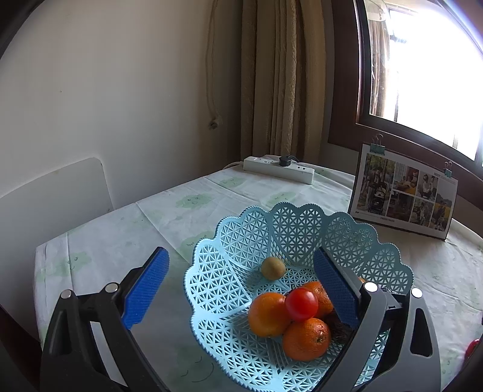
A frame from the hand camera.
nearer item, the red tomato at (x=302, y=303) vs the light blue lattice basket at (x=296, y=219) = red tomato
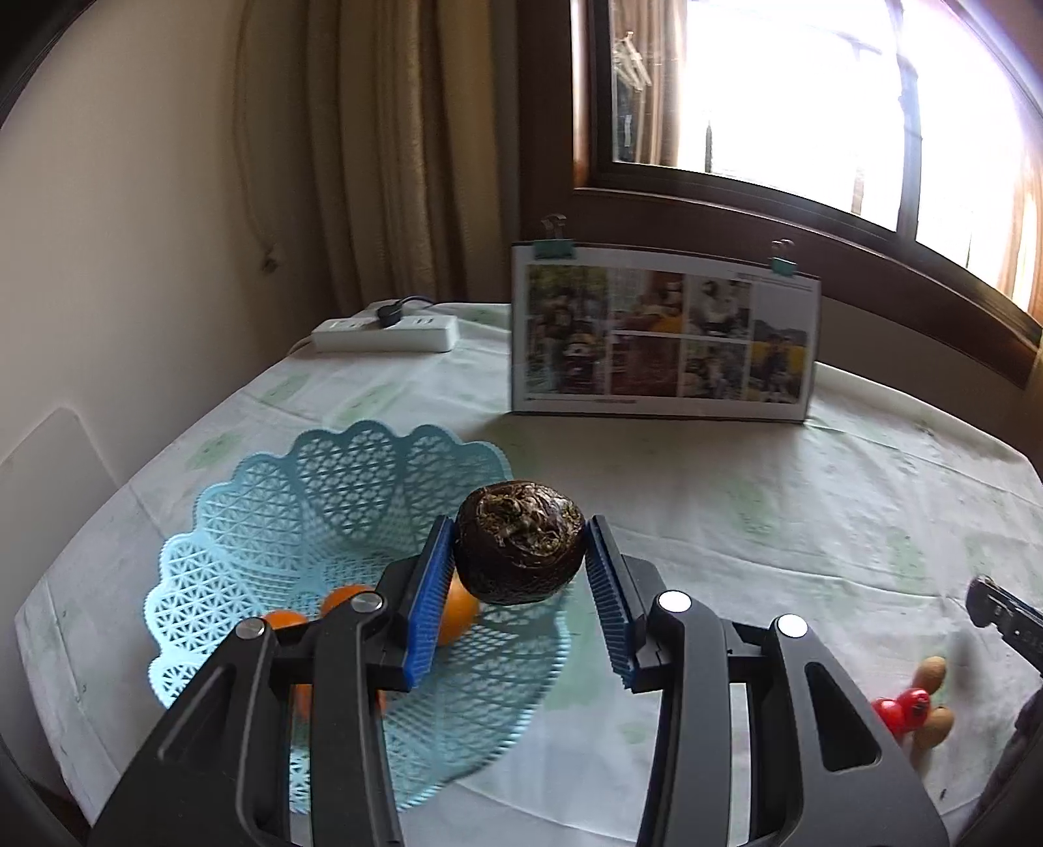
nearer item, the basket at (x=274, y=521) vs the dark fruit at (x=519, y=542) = dark fruit
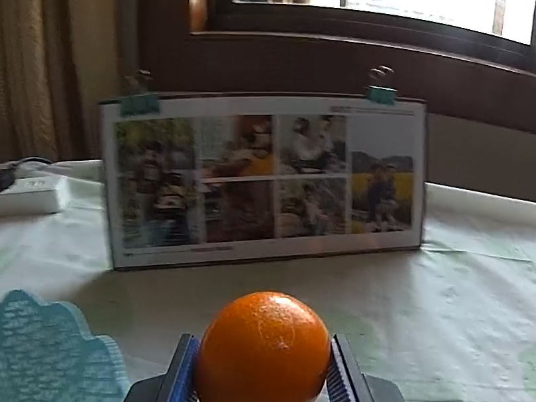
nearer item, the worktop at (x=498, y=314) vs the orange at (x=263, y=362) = orange
